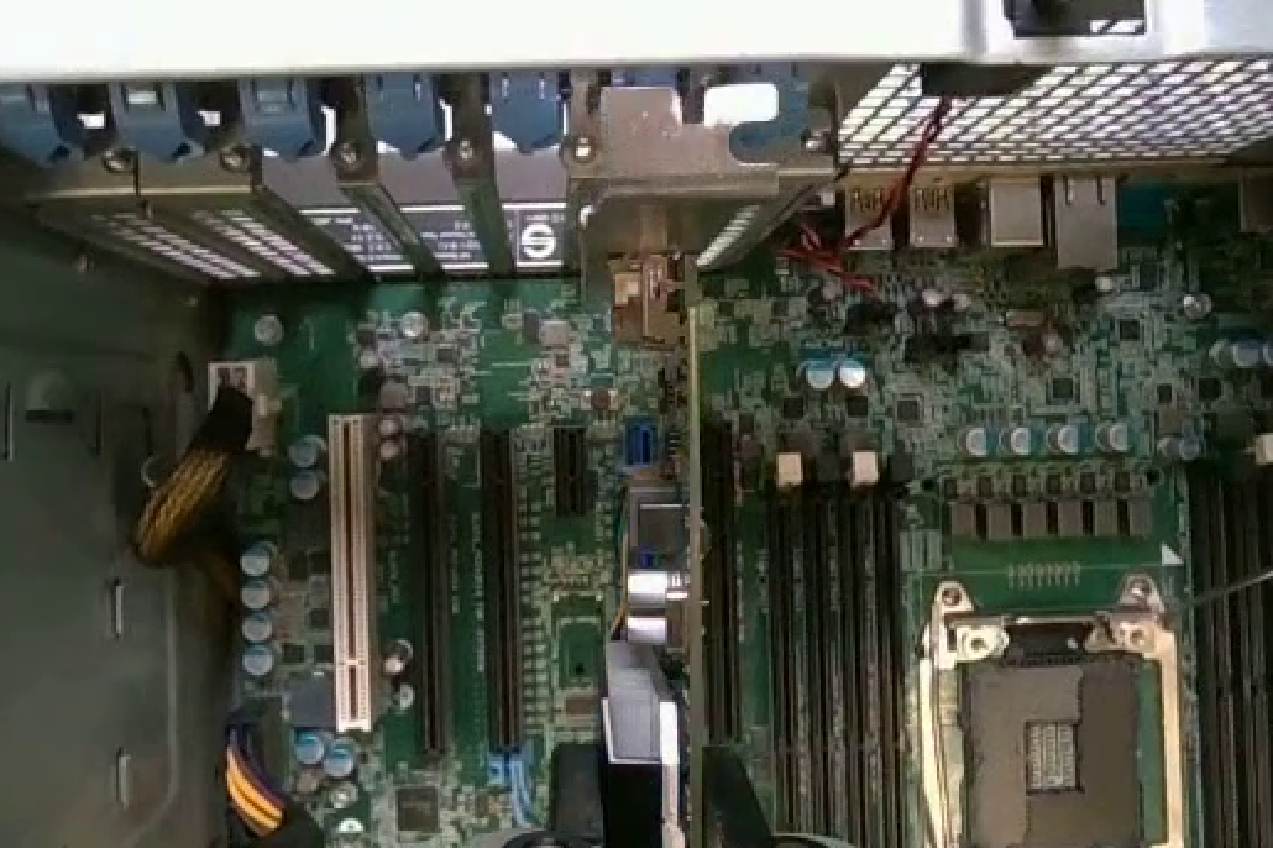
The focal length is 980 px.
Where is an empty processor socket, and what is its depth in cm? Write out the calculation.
Position in the image: (1049, 725)
Edges: (919, 744), (1181, 731)
Size in pixels = sqrt((1181 - 919)**2 + (744 - 731)**2) = 262 px
Physical size ~ 7.7 cm
Depth = focal length * physical size / size in pixels = 980 * 7.7 / 262 = 28.8 cm
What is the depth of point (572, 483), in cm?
27.2
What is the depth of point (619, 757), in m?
0.121
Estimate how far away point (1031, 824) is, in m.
0.276
